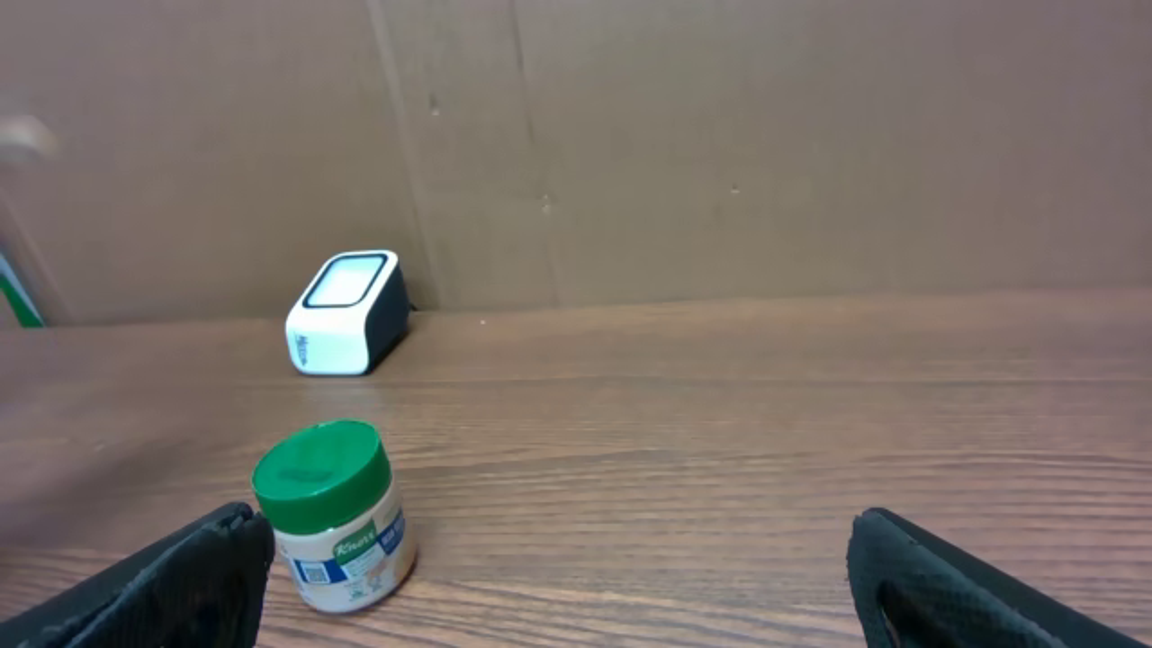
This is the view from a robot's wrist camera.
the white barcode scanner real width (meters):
0.115
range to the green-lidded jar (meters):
0.292
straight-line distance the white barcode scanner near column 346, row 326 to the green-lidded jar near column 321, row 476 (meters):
0.287
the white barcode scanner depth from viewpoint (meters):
0.555
